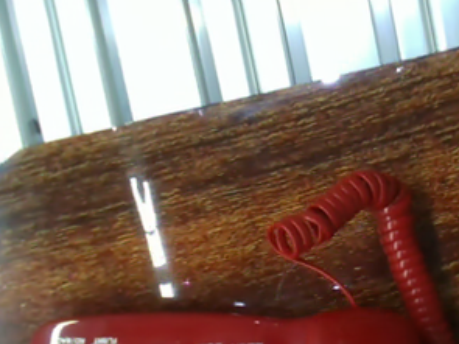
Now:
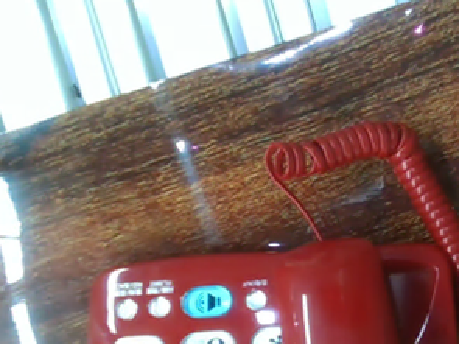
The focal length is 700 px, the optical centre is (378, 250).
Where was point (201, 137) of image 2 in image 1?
[164, 185]
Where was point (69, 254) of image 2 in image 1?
[11, 299]
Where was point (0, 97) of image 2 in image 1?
out of view
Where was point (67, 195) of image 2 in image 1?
[15, 236]
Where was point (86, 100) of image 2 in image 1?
[45, 137]
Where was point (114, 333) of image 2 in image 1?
out of view
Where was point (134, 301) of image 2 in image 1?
out of view
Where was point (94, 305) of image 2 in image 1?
out of view
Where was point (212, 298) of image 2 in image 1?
out of view
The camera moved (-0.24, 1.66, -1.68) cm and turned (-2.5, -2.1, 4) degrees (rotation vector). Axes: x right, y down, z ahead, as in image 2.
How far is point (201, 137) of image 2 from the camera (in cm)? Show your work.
Match in image 1: (164, 185)
Lens distortion: small
Corrected for the turn = (164, 185) rotated by (2.5, 2.1, -4) degrees = (186, 169)
Parallax in y = 169 - 137 = 32 px
Pixels from centre = 169 - 250 = -81 px
Depth = (focal length × move down - pixels from centre × move ahead) / parallax = (700 × 1.66 - (-81) × (-1.68)) / 32 = (1162 - 136.08) / 32 = 1025.92 / 32 = 32.1 cm
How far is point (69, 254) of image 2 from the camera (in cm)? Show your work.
Match in image 1: (11, 299)
Lens distortion: small
Corrected for the turn = (11, 299) rotated by (2.5, 2.1, -4) degrees = (47, 292)
Parallax in y = 292 - 254 = 38 px
Pixels from centre = 292 - 250 = 42 px
Depth = (focal length × move down - pixels from centre × move ahead) / parallax = (700 × 1.66 - 42 × (-1.68)) / 38 = (1162 - (-70.56)) / 38 = 1232.56 / 38 = 32.4 cm
